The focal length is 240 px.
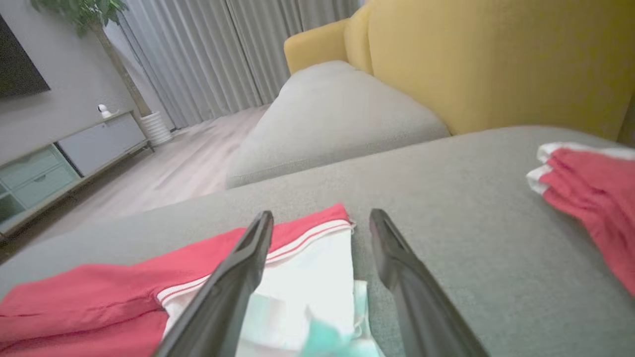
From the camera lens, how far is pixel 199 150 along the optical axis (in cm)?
221.6

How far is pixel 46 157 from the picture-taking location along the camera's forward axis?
5.471 feet

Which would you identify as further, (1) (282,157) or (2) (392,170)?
(1) (282,157)

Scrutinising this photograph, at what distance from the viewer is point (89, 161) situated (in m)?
1.955

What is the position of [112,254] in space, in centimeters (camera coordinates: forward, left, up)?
(32.0, 27.4, -7.4)

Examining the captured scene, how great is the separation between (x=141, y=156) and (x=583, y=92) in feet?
11.201

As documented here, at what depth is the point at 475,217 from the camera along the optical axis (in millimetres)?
214

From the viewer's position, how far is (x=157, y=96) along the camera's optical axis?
11.249 ft

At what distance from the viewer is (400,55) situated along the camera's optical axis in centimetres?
81.7

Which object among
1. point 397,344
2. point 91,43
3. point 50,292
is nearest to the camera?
point 397,344

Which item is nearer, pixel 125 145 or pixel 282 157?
pixel 282 157

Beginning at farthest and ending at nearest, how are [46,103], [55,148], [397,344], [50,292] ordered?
[46,103] → [55,148] → [50,292] → [397,344]

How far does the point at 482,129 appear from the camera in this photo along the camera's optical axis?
1.579ft

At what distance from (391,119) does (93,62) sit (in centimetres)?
351.8

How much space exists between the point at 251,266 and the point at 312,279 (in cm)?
10.3

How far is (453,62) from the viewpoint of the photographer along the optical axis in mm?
495

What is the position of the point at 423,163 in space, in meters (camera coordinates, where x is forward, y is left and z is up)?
(0.320, -0.139, 0.046)

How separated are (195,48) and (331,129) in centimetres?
348.8

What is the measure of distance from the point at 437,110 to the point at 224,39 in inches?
133.41

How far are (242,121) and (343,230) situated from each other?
2.935m

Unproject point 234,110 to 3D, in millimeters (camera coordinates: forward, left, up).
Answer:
(3530, 1205, 1278)

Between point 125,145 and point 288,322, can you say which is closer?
point 288,322

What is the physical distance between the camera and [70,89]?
88.02 inches
